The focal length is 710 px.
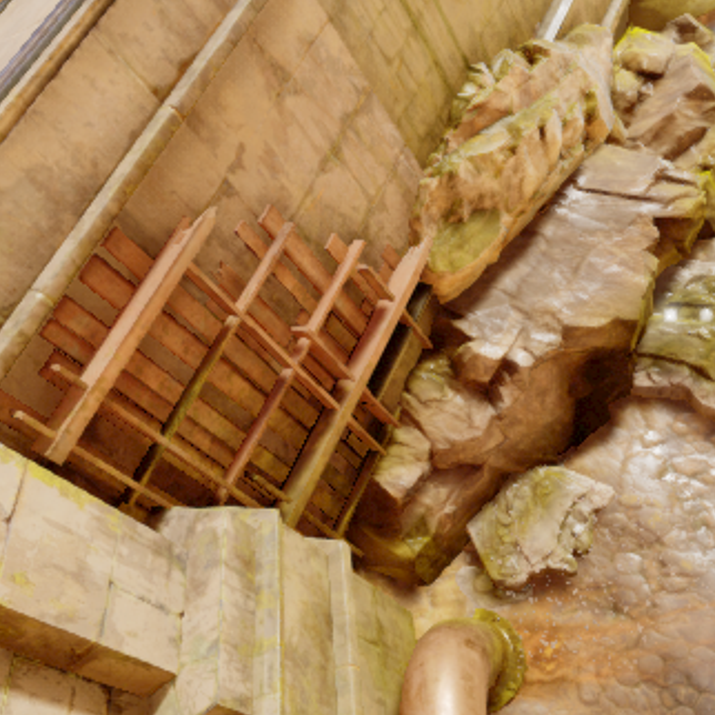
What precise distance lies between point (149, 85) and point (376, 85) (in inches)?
84.8

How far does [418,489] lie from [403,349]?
3.75ft

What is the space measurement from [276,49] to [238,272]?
151 centimetres

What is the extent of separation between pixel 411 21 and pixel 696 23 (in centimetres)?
409

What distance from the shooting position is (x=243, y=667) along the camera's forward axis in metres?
3.64

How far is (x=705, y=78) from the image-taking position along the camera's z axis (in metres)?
7.36

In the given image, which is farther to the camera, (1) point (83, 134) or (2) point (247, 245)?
(2) point (247, 245)

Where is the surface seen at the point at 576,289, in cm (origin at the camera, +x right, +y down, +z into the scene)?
(179, -57, 610)

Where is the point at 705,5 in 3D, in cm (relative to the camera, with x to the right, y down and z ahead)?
(380, -390, 816)

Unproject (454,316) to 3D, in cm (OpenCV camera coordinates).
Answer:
(80, -36, 622)

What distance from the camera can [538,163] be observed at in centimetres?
634

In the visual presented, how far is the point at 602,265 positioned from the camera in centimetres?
618

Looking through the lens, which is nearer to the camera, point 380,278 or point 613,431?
point 380,278

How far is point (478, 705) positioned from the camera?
4.37 m

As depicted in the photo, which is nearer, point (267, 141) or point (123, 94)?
point (123, 94)

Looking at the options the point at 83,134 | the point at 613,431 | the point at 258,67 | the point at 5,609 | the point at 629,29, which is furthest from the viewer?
the point at 629,29

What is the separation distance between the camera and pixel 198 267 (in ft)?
14.6

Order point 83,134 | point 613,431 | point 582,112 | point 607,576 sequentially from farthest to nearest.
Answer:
point 582,112
point 613,431
point 607,576
point 83,134

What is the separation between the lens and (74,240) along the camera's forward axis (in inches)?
145

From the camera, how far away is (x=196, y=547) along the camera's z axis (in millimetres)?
3983

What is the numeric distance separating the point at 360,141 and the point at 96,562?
362 centimetres

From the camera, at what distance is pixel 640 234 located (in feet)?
20.6

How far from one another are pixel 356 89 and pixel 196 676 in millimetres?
4127
